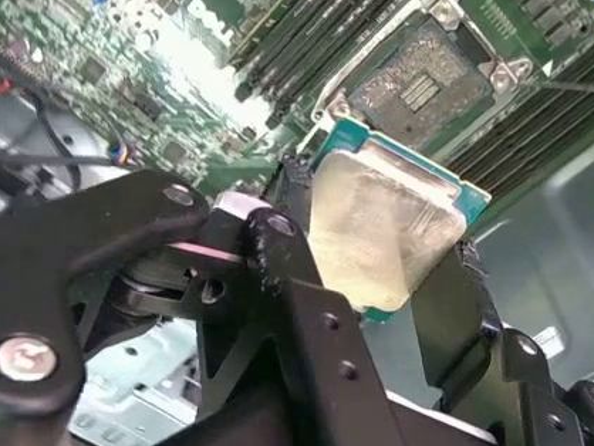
Query: Give the 3D distance separating the spot at 317,44 and the cpu at 381,219. I need it in metres. Tell me briefly.
Result: ~0.173 m
Query: Is the cpu at 381,219 in front of the spot at 566,12, as seen from the camera? (yes/no)
Result: yes
Query: Let me know the depth of the spot at 125,145. I need it in metres. Answer in a sentence.
Result: That's 0.316 m.
